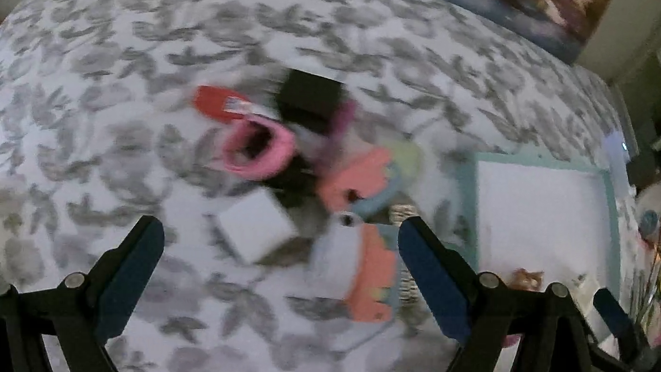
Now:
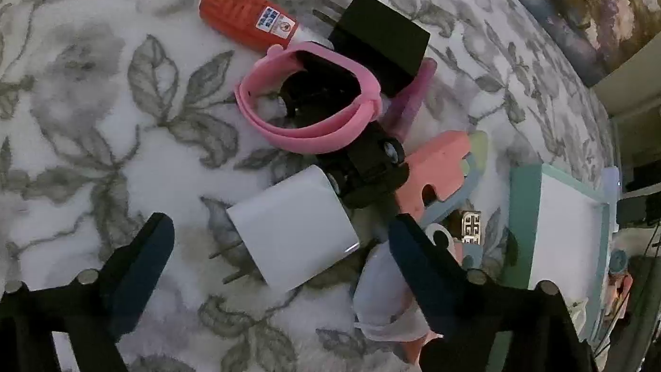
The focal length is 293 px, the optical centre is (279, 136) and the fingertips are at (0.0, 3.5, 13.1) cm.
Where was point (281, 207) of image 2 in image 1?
[241, 212]
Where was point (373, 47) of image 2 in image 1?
[298, 107]
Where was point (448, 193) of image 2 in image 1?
[373, 193]
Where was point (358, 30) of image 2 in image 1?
[288, 98]
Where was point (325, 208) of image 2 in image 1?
[267, 212]
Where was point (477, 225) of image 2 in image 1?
[410, 213]
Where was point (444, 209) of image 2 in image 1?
[373, 204]
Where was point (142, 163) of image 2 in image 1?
[170, 199]
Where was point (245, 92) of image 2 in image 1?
[224, 150]
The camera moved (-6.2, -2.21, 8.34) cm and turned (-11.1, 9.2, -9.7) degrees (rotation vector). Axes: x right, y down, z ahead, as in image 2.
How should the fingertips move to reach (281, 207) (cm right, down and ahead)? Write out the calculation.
In image 1: (241, 212)
Lens distortion: small
With the camera's turn undone = (241, 212) rotated by (11.1, -9.2, 9.7) degrees = (186, 144)
Parallax in x = 186 − 281 = -95 px
Pixels from centre = 186 − 279 = -93 px
Depth = (focal length × move right − pixels from centre × move ahead) ÷ parallax = (293 × (-6.2) − (-93) × 8.34) ÷ (-95) = (-1816.6 − (-775.62)) ÷ (-95) = -1040.98 ÷ (-95) = 11.0 cm
Right of the camera = (x − centre x) × depth ÷ focal length = (281 − 279) × 11.0 ÷ 293 = 0.1 cm
Down from the camera = (y − centre y) × depth ÷ focal length = (207 − 136) × 11.0 ÷ 293 = 2.7 cm
Offset = (right, down, depth) − fingertips = (0.1, 2.7, 11.0) − (0.0, 3.5, 13.1) = (0.1, -0.8, -2.1) cm
Between the fingers? maybe
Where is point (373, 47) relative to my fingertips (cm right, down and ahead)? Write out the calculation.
In image 1: (298, 107)
Lens distortion: small
With the camera's turn undone = (298, 107) rotated by (11.1, -9.2, 9.7) degrees = (261, 48)
Parallax in x = 261 − 373 = -112 px
Pixels from centre = 261 − 279 = -18 px
Depth = (focal length × move right − pixels from centre × move ahead) ÷ parallax = (293 × (-6.2) − (-18) × 8.34) ÷ (-112) = (-1816.6 − (-150.12)) ÷ (-112) = -1666.48 ÷ (-112) = 14.9 cm
Right of the camera ≈ 5.1 cm
Down from the camera ≈ -4.9 cm
Offset = (right, down, depth) − fingertips = (5.1, -4.9, 14.9) − (0.0, 3.5, 13.1) = (5.1, -8.4, 1.8) cm
Between the fingers? no
